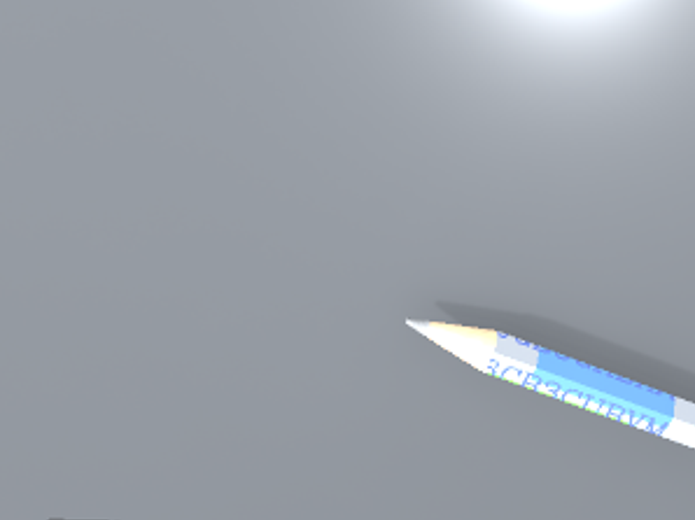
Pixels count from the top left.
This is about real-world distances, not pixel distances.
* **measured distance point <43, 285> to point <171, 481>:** 42mm
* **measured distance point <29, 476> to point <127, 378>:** 27mm
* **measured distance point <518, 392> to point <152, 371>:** 60mm
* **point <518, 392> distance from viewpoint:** 227mm
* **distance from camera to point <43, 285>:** 221mm
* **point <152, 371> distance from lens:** 228mm
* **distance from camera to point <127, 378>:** 229mm
